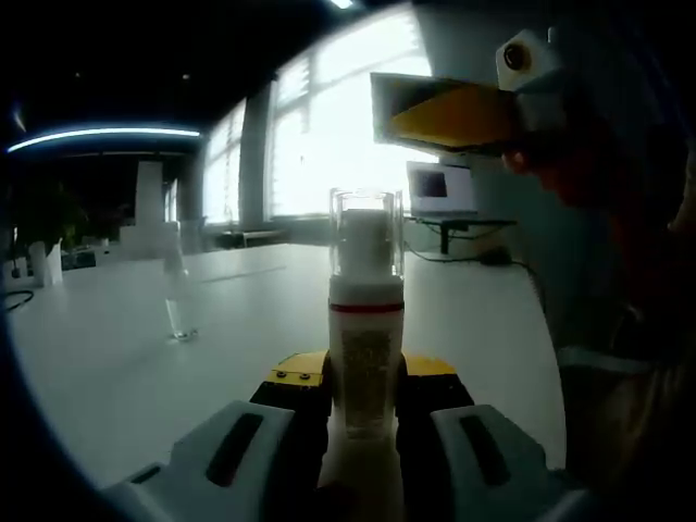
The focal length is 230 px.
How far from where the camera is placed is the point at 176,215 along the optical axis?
3.88 meters

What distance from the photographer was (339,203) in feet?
0.27

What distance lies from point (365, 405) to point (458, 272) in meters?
0.46

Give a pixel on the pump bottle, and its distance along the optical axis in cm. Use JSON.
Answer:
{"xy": [367, 360], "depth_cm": 8.3}

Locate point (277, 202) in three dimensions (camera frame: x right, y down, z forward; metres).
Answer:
(-0.760, -0.501, 2.140)

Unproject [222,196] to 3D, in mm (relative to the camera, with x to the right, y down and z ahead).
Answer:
(-1961, -849, 2926)

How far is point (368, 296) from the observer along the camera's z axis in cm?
8.1

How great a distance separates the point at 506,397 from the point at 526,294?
26.1 centimetres

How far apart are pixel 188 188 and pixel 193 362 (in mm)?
4925

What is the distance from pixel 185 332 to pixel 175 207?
17.468 ft

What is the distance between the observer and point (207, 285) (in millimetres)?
398

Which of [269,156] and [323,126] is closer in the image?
[323,126]

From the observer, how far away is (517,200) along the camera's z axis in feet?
2.84

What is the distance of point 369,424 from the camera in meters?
0.09

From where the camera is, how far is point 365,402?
3.32 inches

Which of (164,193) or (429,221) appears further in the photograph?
(164,193)

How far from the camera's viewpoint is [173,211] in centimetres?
376.6

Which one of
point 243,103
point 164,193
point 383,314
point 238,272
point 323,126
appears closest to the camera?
point 383,314
